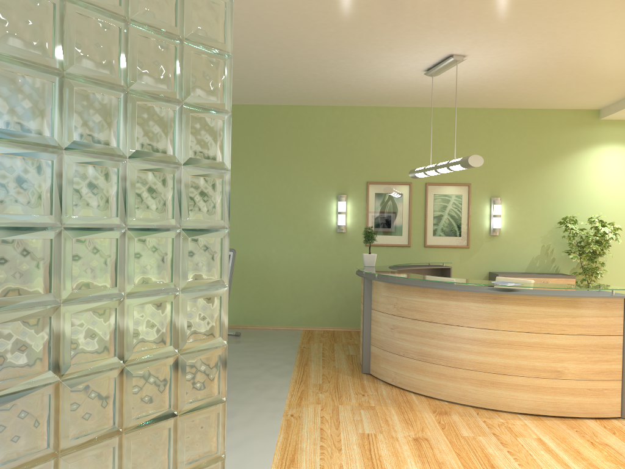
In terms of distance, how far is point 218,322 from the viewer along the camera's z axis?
185 centimetres

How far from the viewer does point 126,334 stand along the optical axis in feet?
5.18

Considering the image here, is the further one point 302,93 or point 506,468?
point 302,93

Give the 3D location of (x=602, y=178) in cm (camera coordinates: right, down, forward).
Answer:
(445, -86, 832)

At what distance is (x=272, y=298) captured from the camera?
8.47 m

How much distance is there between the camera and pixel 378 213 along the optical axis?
27.6 ft

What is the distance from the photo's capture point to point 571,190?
27.3ft

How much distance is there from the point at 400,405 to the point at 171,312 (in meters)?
3.72

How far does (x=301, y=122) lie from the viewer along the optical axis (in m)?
8.42

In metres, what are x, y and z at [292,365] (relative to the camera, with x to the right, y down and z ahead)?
(-0.24, 1.52, 6.29)

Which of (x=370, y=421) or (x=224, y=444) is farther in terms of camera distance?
(x=370, y=421)

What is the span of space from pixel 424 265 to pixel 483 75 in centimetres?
282

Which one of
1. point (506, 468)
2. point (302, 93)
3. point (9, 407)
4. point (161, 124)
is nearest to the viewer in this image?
point (9, 407)

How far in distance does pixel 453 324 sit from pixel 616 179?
5.01m

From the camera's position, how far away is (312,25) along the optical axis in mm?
5073

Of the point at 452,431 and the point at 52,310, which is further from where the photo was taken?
the point at 452,431

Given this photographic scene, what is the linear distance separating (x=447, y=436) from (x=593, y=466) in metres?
1.02

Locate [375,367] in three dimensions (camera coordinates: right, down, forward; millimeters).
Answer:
(673, 1435, 5823)

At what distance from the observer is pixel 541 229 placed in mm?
8355

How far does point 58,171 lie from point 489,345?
4268 mm

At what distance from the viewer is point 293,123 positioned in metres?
8.43

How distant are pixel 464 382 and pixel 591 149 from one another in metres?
5.18

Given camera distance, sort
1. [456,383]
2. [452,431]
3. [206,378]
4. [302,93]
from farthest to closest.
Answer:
1. [302,93]
2. [456,383]
3. [452,431]
4. [206,378]
